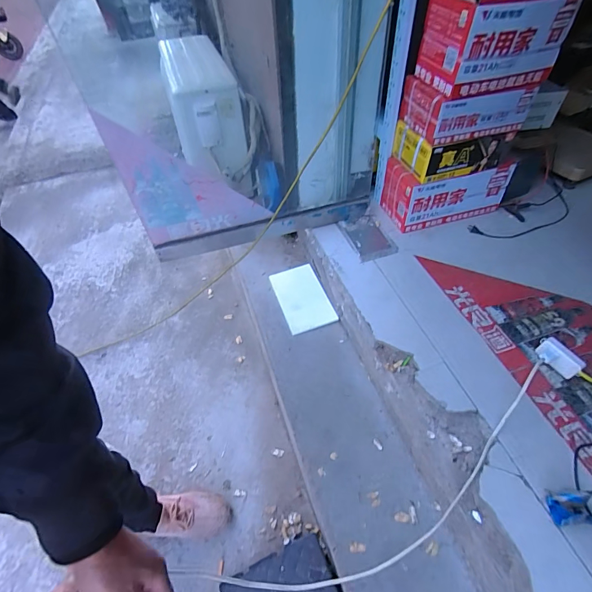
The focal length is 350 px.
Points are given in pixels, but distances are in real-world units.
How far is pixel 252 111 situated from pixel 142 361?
1129 mm

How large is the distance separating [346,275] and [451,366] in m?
0.423

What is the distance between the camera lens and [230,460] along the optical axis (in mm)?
1087

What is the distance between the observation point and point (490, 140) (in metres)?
1.078

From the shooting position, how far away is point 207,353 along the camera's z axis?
1.338 meters

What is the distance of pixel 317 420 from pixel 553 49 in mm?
1177

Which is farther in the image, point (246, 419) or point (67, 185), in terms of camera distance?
point (67, 185)

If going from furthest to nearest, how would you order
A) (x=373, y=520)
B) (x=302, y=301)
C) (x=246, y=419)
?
(x=302, y=301) > (x=246, y=419) > (x=373, y=520)

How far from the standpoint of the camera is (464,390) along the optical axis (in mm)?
885

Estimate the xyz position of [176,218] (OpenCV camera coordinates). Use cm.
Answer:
(-38.8, -25.1, 114.9)

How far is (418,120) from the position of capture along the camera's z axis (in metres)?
1.076

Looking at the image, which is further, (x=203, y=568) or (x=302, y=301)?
(x=302, y=301)

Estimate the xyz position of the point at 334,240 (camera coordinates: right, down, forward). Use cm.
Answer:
(13.9, -20.0, 127.5)

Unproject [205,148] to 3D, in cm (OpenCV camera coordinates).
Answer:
(-37.3, -60.8, 146.3)

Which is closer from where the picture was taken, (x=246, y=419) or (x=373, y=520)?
(x=373, y=520)

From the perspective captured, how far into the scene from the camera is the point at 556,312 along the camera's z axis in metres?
1.013

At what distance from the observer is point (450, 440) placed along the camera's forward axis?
84.8 cm

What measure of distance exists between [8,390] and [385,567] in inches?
32.28

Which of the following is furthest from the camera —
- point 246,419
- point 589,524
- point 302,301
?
point 302,301

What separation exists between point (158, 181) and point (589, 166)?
154.2 cm

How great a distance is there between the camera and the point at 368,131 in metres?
1.307

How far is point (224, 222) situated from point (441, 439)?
0.911 m

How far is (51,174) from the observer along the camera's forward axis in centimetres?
212.3
